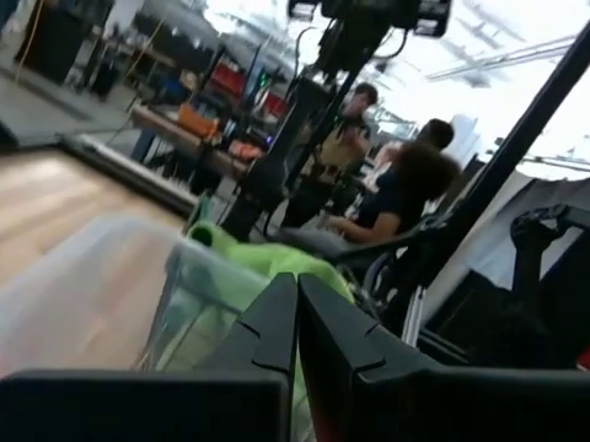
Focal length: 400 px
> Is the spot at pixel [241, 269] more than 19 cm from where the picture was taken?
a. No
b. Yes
b. Yes
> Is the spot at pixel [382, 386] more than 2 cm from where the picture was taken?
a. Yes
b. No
a. Yes
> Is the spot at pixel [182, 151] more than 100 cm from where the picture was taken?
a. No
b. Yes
b. Yes
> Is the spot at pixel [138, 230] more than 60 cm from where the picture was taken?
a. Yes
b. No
b. No
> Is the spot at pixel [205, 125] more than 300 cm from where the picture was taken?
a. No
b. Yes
a. No
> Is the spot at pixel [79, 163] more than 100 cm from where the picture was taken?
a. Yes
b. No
b. No
